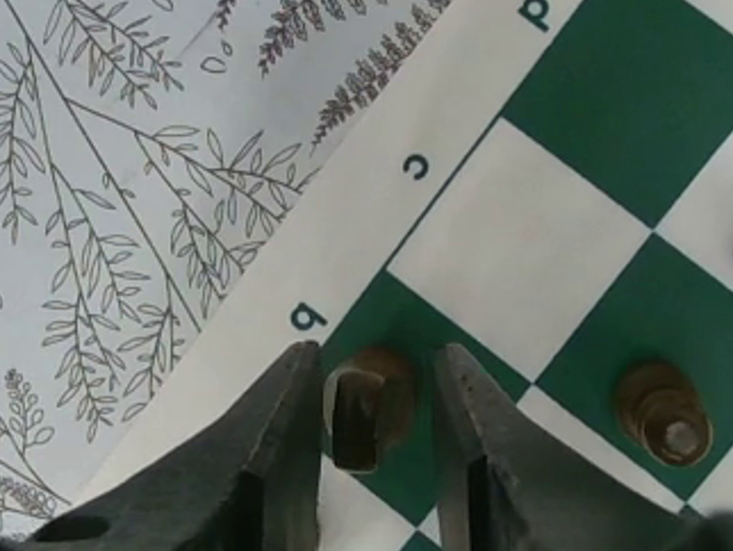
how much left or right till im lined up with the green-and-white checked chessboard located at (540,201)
right 33 mm

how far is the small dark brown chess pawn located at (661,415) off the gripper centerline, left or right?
right 48 mm

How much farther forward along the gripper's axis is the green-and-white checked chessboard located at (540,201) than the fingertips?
37 mm

